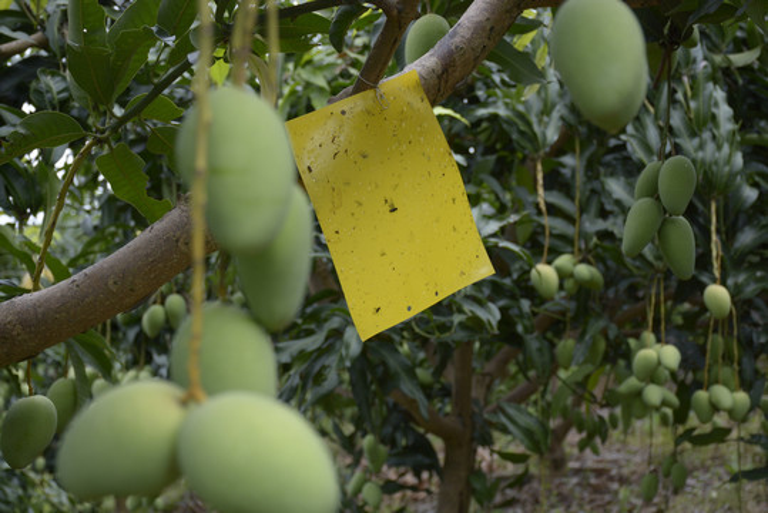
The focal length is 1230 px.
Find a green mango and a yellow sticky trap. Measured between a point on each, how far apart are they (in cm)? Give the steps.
Green mango: at (241, 168), depth ≈ 83.4 cm
Yellow sticky trap: at (389, 203), depth ≈ 121.1 cm
Offset in the image plane ≈ 10.3 cm
Depth offset = 121.1 - 83.4 = 37.7 cm
Straight-line distance = sqrt(offset in the image plane^2 + depth offset^2) = sqrt(10.3^2 + 37.7^2) = 39.1 cm
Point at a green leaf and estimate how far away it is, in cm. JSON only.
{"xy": [130, 181], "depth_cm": 144.5}
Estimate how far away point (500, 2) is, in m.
1.207
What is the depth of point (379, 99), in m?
1.213
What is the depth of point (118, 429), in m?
0.829
